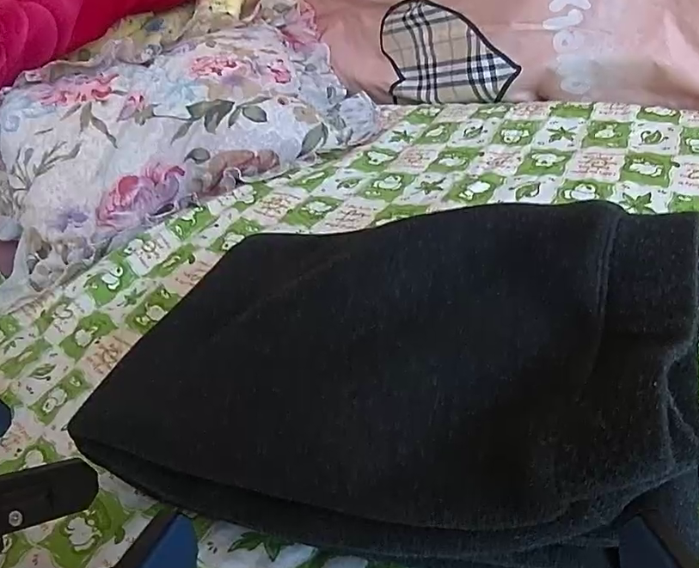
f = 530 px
Depth to the spot at pixel (254, 186), please.
Answer: ~49.7 cm
distance from camera to the spot at pixel (463, 76)?
Answer: ~50.6 cm
Report the depth value at the spot at pixel (514, 363).
Answer: ~15.1 cm
